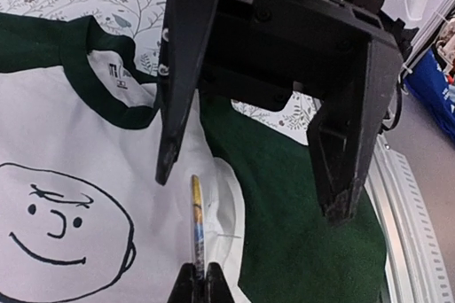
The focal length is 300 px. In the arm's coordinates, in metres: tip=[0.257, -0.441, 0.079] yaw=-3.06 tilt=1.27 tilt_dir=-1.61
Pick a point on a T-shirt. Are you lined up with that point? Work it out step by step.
T-shirt: pixel (47, 218)
Where the gripper would land, going straight down: (200, 276)
Offset right in the image ≈ -0.067 m
Offset up in the image ≈ 0.043 m
Image right, in the arm's axes = (cos(yaw), sin(yaw)) = (cos(-3.06), sin(-3.06)) = (-0.997, -0.082)
Image up, in the arm's axes = (-sin(yaw), cos(yaw)) = (0.082, -0.997)
Move = offset right · image right + offset up · image up = -0.067 · (-0.997, -0.082) + 0.043 · (0.082, -0.997) = (0.070, -0.037) m
New position = tip + move = (0.257, -0.441) + (0.070, -0.037) = (0.327, -0.478) m
Distance to move = √(0.070² + (-0.037)²) = 0.079 m
Lined up (within 0.02 m)? 0.079 ≥ 0.02, so no
